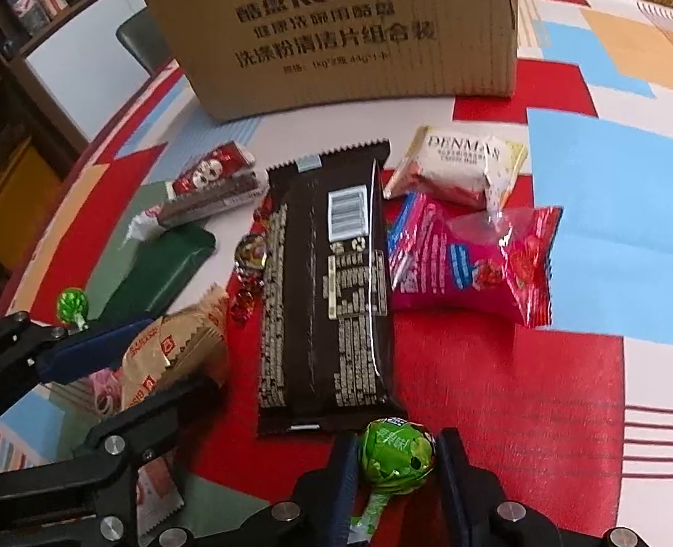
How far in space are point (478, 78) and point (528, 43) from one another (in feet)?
0.40

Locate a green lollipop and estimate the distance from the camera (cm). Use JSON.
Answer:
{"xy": [397, 456], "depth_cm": 9.8}

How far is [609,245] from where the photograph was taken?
0.14m

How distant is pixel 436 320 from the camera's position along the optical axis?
0.489 ft

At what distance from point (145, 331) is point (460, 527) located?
0.436 ft

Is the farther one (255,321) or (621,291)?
(255,321)

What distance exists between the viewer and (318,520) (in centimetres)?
7.0

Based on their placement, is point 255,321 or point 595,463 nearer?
point 595,463

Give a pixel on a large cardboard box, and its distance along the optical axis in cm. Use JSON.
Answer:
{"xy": [347, 16], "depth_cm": 19.2}

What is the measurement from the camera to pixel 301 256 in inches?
6.15

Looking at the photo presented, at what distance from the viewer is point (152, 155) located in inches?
12.54

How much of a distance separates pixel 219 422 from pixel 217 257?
0.09 m

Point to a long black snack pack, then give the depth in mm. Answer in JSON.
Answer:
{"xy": [326, 288], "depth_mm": 148}

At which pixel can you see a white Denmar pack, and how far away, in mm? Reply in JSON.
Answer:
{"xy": [459, 161], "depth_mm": 160}

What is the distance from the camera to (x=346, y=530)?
7.2 centimetres

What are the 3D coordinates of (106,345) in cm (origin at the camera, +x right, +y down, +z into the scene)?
(-9.7, 2.5, 13.5)

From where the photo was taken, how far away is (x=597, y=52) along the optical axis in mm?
235

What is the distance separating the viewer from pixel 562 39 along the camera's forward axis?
25.6cm

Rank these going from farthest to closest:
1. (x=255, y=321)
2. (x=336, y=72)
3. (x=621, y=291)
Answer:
(x=336, y=72) > (x=255, y=321) > (x=621, y=291)

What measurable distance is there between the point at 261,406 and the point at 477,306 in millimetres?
92

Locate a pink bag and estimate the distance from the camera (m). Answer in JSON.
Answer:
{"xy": [471, 270], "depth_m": 0.128}

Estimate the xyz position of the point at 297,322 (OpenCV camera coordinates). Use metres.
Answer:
(-0.015, 0.019, 0.146)
